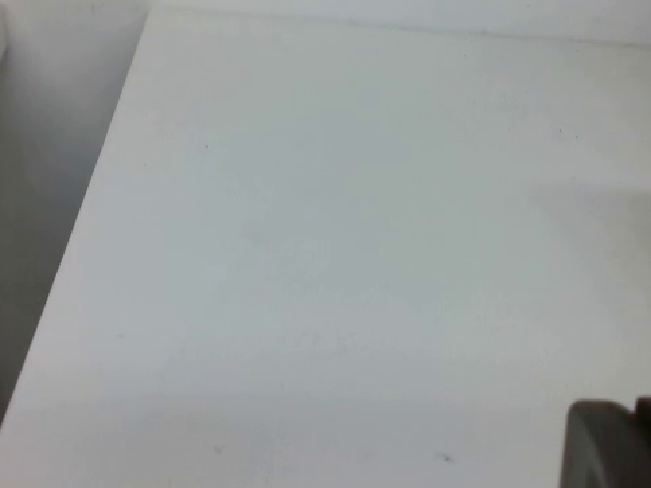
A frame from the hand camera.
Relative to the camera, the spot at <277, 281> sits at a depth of 37 cm.
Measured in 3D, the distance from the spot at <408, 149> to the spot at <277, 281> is 14 cm.
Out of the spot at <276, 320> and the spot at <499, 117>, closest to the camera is the spot at <276, 320>.
